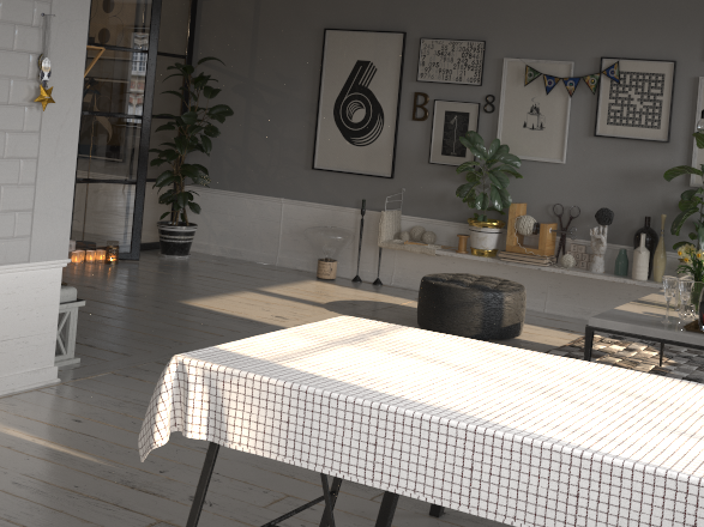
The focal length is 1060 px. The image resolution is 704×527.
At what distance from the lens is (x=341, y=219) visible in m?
9.19

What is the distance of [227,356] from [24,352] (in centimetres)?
270

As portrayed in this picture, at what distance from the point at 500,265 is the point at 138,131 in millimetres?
3219

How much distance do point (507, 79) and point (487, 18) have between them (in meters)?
0.54

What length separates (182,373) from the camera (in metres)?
2.69

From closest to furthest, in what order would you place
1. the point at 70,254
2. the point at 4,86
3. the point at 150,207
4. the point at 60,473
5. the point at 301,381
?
the point at 301,381, the point at 60,473, the point at 4,86, the point at 70,254, the point at 150,207

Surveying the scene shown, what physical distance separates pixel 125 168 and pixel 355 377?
675 centimetres

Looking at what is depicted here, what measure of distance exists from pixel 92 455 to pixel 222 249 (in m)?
5.60

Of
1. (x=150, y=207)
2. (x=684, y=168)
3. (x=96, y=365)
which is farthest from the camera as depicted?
(x=150, y=207)

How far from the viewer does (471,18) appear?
8381 millimetres

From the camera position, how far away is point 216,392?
263 cm

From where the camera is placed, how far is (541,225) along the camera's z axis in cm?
795

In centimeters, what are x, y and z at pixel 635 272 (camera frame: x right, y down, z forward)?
(203, 7, 756)

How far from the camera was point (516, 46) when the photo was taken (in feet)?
26.9

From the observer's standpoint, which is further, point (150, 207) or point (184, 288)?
point (150, 207)

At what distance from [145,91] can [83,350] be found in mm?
3499

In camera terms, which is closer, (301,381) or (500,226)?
(301,381)

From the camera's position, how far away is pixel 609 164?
25.9 ft

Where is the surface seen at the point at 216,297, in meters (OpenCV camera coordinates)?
(-0.97, 0.23, 7.82)

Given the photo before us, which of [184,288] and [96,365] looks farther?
[184,288]

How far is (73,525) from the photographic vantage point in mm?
3670

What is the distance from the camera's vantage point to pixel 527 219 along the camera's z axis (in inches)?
315

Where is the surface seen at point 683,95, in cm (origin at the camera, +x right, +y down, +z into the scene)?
(242, -122, 754)
